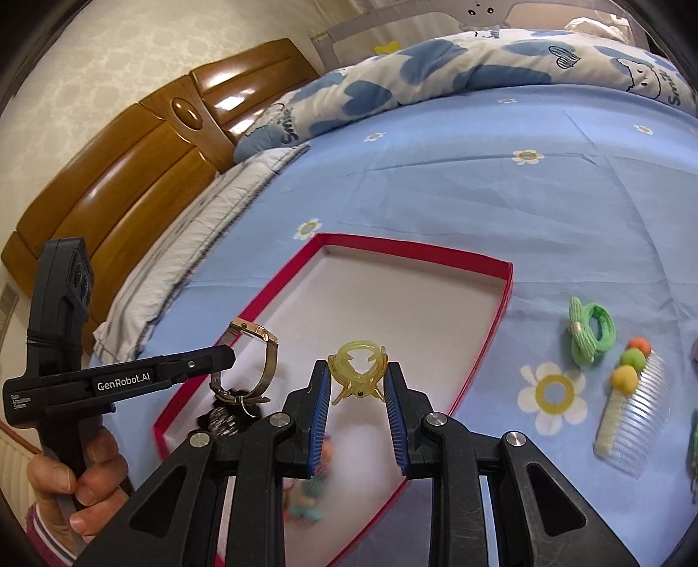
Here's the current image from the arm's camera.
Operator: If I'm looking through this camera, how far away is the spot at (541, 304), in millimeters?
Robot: Depth: 157 millimeters.
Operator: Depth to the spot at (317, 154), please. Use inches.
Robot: Roughly 23.6 inches.
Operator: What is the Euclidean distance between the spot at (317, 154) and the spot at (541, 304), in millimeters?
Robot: Around 617 millimeters.
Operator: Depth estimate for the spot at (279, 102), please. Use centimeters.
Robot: Looks like 78.2 centimeters.
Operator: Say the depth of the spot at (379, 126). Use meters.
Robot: About 0.551 meters.
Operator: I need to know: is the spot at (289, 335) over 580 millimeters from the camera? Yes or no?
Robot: No.
